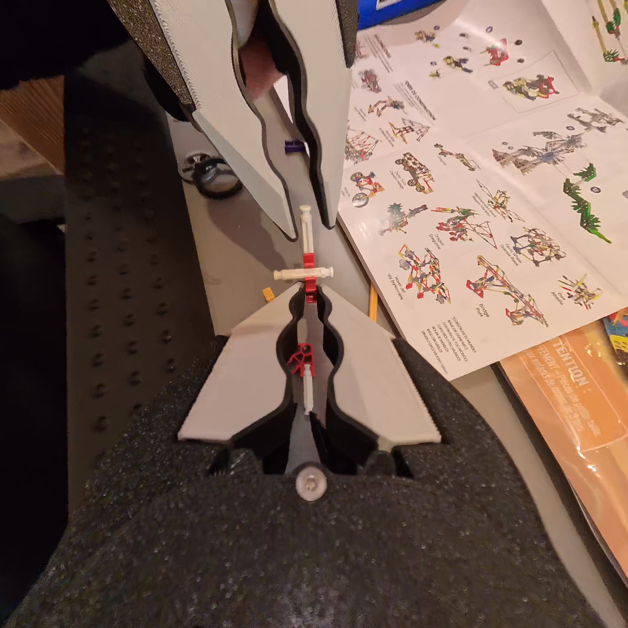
The small wheel seen at (211, 177) closer than the white rod seen at (308, 394)?
[A] Yes [B] No
Answer: [B]
Please report the distance between the lens and the surface at (568, 125).
[A] 24.1 cm [B] 41.3 cm
Answer: [A]
What depth would a depth sensor at the camera report for the surface at (241, 254)?
[A] 22.3 cm [B] 14.3 cm
Answer: [A]
How far is the surface at (591, 98) from where the picture was taken?
[A] 7.4 cm [B] 13.8 cm [C] 25.6 cm
Answer: [C]
Which is farther away in this picture, the surface at (258, 354) or the surface at (601, 584)?
[A] the surface at (601, 584) [B] the surface at (258, 354)
Answer: [A]
Of the surface at (585, 405) and the surface at (389, 382), which sits deeper in the scene?
[A] the surface at (585, 405) [B] the surface at (389, 382)
Answer: [A]
how far apart the white rod seen at (308, 394) and the small wheel seen at (211, 177)
[A] 34.1 cm [B] 22.1 cm
Answer: [B]
Distance from the surface at (241, 254) to the surface at (258, 354)?
[A] 15.6 cm [B] 10.9 cm
Answer: [A]
